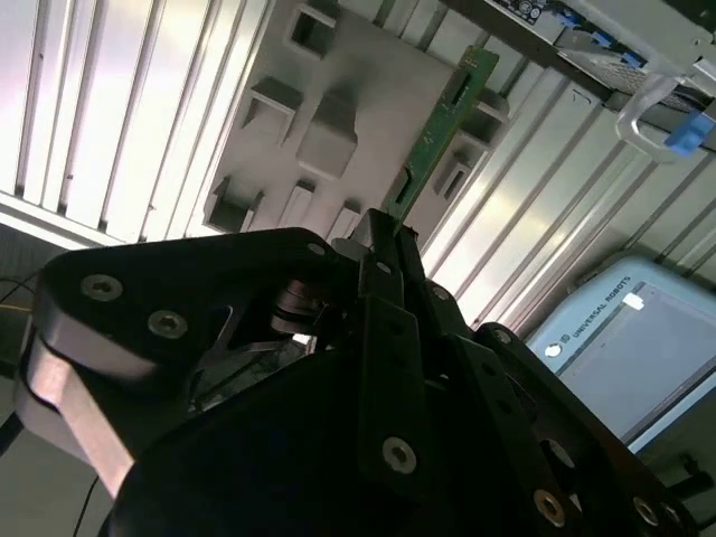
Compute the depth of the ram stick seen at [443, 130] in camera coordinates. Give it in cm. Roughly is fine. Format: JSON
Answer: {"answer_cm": 16}
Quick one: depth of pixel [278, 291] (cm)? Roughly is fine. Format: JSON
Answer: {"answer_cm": 11}
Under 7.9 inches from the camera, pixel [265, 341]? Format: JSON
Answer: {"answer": true}
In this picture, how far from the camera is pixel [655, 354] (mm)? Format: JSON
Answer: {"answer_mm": 480}
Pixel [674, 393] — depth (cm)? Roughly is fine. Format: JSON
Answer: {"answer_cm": 52}
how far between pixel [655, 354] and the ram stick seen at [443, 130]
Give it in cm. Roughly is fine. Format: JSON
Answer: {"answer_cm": 46}
